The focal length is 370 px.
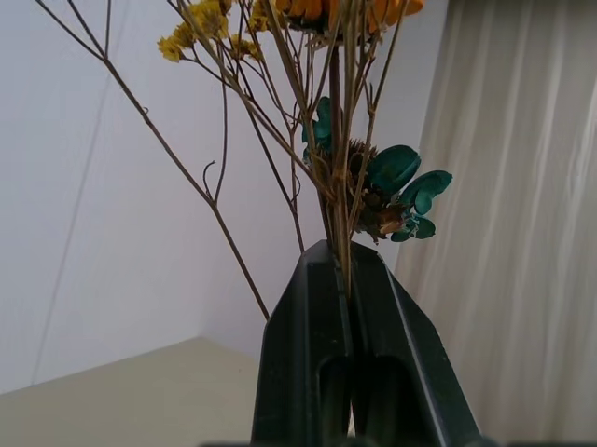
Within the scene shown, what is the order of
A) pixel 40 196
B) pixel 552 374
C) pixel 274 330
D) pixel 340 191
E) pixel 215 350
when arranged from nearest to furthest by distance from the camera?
pixel 274 330 → pixel 340 191 → pixel 40 196 → pixel 215 350 → pixel 552 374

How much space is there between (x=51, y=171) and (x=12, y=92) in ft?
0.350

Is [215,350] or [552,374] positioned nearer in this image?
[215,350]

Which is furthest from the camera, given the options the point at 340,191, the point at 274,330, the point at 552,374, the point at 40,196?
the point at 552,374

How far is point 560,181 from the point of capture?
4.004 feet

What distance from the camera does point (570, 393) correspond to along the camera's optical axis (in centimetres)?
113.9

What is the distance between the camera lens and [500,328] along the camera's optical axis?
126.0 centimetres

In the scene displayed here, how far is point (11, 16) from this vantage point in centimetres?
41.8

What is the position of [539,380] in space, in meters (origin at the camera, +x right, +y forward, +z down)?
(0.783, 1.183, 0.508)

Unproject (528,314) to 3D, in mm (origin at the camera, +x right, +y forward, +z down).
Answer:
(768, 1222, 300)

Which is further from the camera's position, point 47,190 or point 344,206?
point 47,190

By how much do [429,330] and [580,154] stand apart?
57.99 inches

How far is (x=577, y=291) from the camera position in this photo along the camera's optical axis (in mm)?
1161

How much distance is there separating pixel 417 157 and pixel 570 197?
1.398 metres

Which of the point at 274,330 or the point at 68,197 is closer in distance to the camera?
the point at 274,330

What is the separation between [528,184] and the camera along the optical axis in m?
1.267

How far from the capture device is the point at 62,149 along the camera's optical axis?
504 mm

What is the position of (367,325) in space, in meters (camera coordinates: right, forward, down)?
(0.012, 0.064, 0.018)

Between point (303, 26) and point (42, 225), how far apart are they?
1.765 ft

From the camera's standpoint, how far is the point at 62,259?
53.6cm

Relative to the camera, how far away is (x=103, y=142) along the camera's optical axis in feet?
1.818

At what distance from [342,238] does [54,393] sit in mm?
633

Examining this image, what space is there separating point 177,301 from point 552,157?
4.177 ft
